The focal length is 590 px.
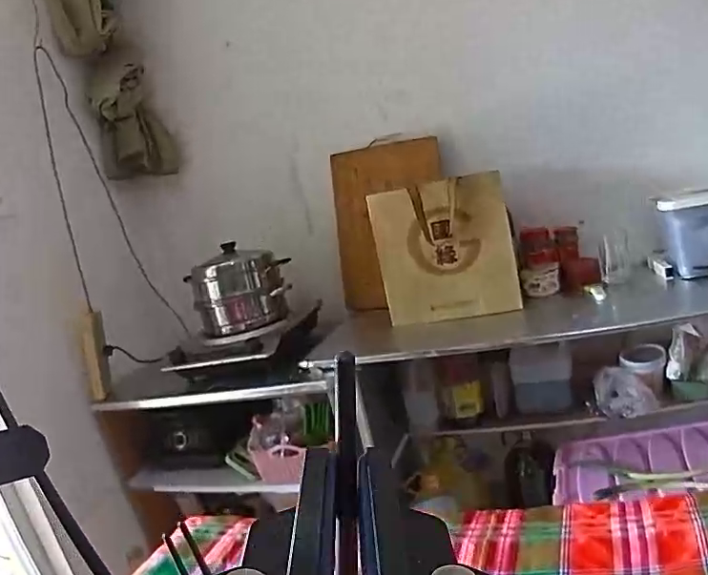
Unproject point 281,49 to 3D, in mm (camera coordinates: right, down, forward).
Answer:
(-205, -695, 1603)

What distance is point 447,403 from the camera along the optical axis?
152.6 cm

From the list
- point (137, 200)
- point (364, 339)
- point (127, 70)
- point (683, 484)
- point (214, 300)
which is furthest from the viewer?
point (137, 200)

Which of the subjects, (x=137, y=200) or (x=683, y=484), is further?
(x=137, y=200)

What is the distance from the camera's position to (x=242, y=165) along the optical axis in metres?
1.713

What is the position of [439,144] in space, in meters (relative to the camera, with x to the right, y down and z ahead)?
(0.230, -0.386, 1.541)

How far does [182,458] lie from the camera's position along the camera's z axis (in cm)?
153.9

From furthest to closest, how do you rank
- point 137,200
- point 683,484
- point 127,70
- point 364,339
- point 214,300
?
1. point 137,200
2. point 127,70
3. point 214,300
4. point 364,339
5. point 683,484

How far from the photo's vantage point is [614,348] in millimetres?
1461

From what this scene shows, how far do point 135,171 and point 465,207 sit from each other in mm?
1037

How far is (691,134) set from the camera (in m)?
1.322

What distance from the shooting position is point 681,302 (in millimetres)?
1079

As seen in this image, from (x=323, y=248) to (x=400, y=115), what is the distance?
43.8 centimetres

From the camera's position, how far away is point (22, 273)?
1.313 m

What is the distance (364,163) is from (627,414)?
0.956 m

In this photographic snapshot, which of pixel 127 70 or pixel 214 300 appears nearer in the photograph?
pixel 214 300

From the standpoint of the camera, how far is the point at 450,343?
3.891 ft

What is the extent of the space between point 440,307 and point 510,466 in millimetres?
560

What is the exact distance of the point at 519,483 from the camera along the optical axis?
1530mm

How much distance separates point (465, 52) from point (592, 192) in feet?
1.627

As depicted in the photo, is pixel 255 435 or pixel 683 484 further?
pixel 255 435

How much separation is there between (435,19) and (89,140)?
1041 mm

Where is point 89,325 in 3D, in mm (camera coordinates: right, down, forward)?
(-702, 96, 1449)
